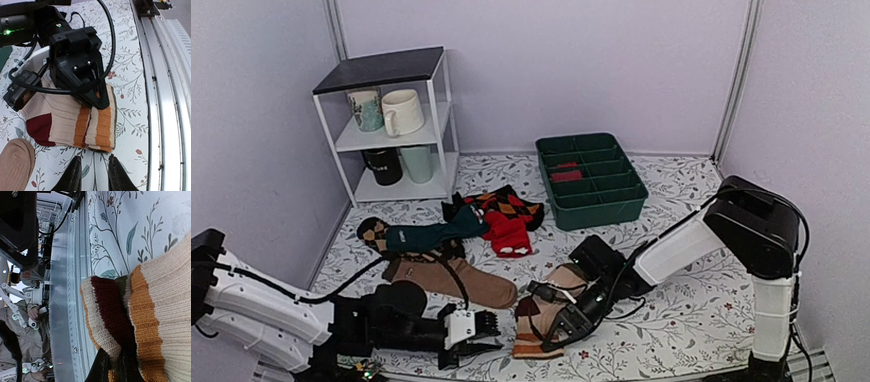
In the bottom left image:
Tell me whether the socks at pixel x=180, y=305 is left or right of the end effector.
right
